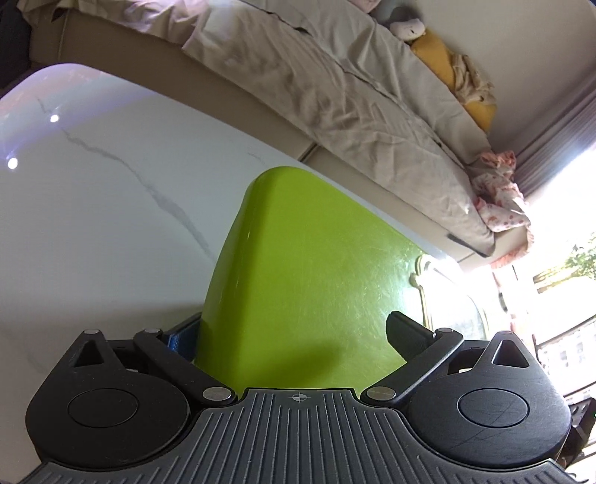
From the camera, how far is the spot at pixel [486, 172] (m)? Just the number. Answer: 1.304
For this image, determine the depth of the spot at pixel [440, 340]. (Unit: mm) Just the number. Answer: 90
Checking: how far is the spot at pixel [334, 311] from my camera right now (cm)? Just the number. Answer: 14.8
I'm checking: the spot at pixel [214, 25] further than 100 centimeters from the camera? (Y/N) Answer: N
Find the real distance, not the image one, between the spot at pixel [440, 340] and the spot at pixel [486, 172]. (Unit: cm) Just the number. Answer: 166.4
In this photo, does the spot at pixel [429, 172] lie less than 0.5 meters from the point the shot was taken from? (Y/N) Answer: N
